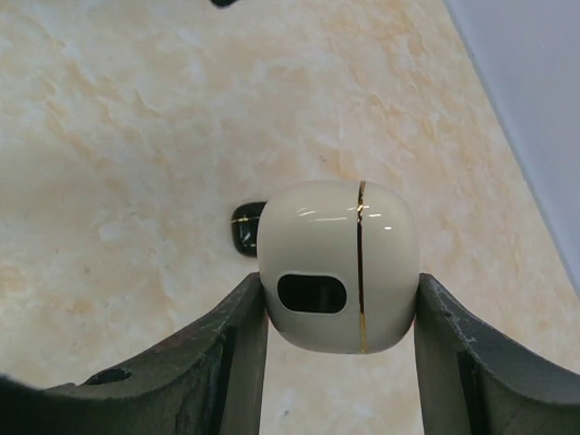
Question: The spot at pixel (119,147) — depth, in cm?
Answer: 37.3 centimeters.

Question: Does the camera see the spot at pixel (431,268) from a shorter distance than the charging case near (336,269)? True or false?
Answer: False.

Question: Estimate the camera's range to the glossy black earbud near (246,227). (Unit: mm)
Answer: 377 millimeters.

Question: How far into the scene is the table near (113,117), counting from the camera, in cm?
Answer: 37.6 centimeters.

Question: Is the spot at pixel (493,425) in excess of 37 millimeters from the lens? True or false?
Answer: True.

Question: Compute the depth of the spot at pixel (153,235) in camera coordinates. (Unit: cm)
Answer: 36.8 centimeters.

